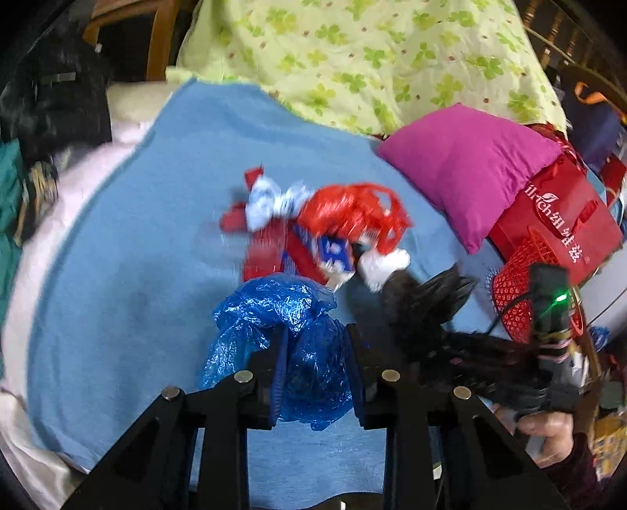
Between the red plastic bag at (353, 212) and the spot at pixel (421, 197), the nearer to the camera turns out to be the red plastic bag at (353, 212).
The distance of the white paper wad at (382, 265) from the blue blanket at (137, 255) is about 266 mm.
Of the white paper wad at (382, 265) and the spot at pixel (140, 442), the lower depth value goes to the spot at pixel (140, 442).
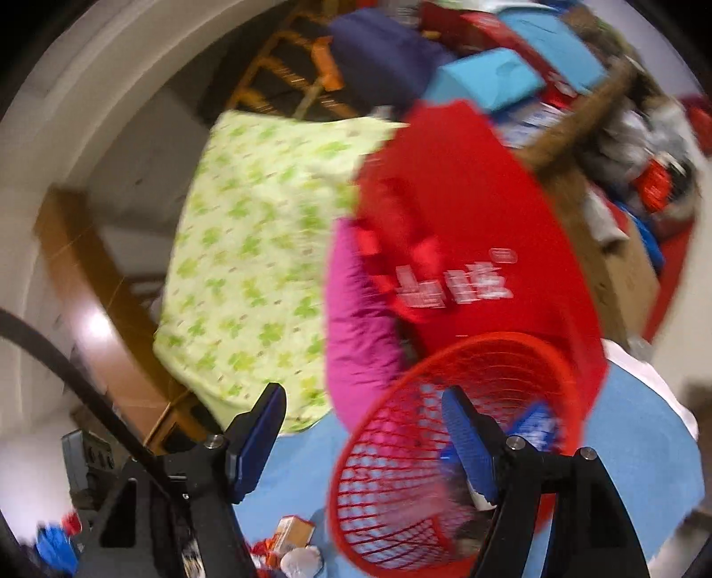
Between the spot at pixel (405, 181) and the spot at pixel (470, 362), the nearer to the camera turns out to be the spot at pixel (405, 181).
The distance of the small carton at (292, 534) from the spot at pixel (365, 457) is about 250 mm.
Of the spot at pixel (206, 311) and the spot at pixel (351, 363), the lower depth value goes to the spot at pixel (351, 363).
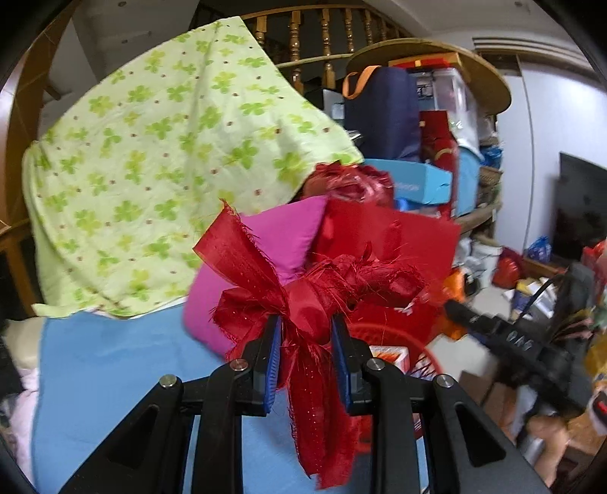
Between the spot at pixel (339, 215) and the spot at pixel (183, 114), the nearer to the camera turns out to be the spot at pixel (339, 215).
The distance of the pink cushion at (281, 236) from the green clover-print cloth at (152, 163) is about 773 mm.
Of the green clover-print cloth at (152, 163) and the frayed red ribbon bow at (304, 300), the lower depth value goes to the frayed red ribbon bow.
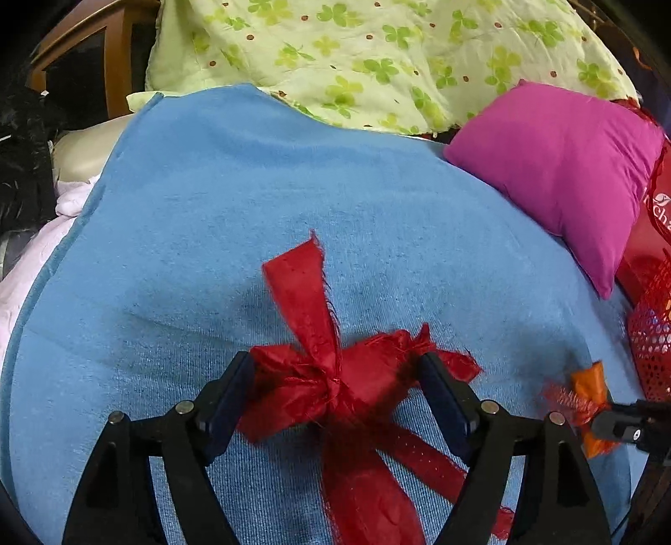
Between the blue blanket at (251, 209) and the spot at pixel (223, 472), the nearer to the camera turns out to be the spot at pixel (223, 472).
The distance of the blue blanket at (251, 209) from the red ribbon bow at (331, 377) is about 173 mm.
Of the red ribbon bow at (331, 377) and the spot at pixel (231, 86), the lower depth value goes to the red ribbon bow at (331, 377).
